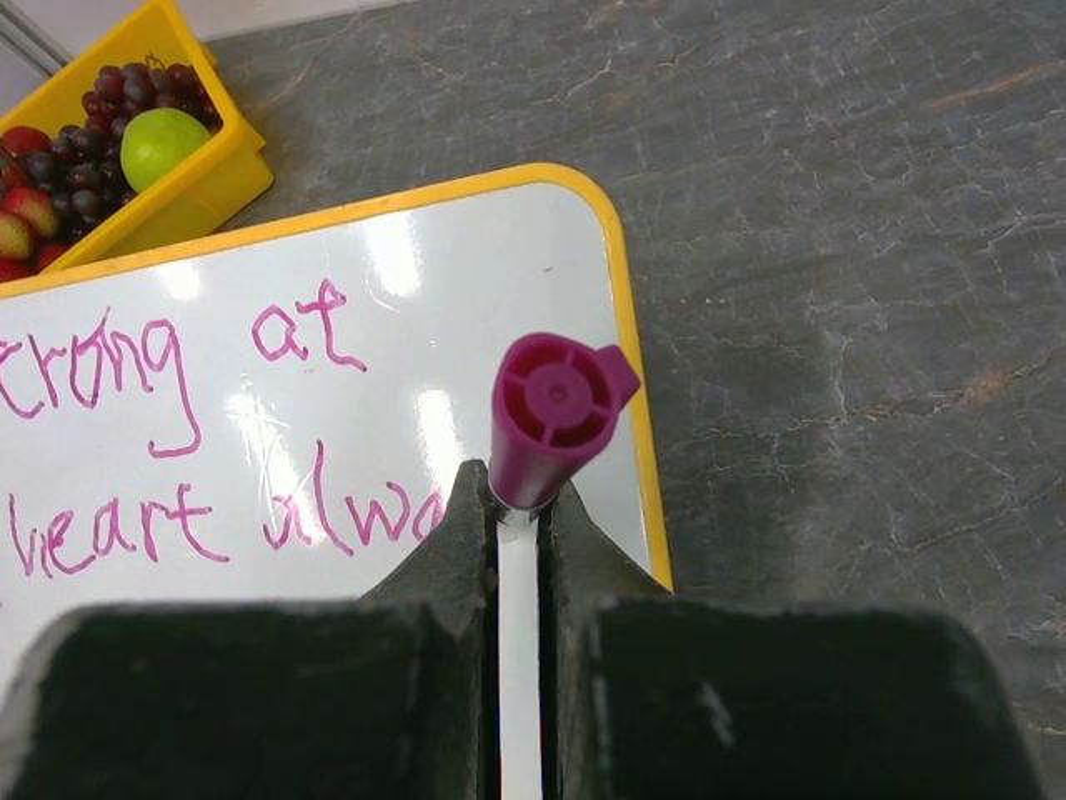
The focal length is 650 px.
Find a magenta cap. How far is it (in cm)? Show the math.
Pixel: (560, 392)
Edge pixels: (494, 414), (612, 435)
Size in pixels = sqrt((612 - 494)**2 + (435 - 414)**2) = 120 px
True size ~ 1.2 cm
Distance from the camera = focal length * true size / size in pixels = 650 * 1.2 / 120 = 6.5 cm
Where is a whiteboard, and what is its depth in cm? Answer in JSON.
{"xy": [242, 415], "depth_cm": 24.0}
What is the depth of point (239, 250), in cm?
22.7
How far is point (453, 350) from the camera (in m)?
0.215
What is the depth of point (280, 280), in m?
0.226
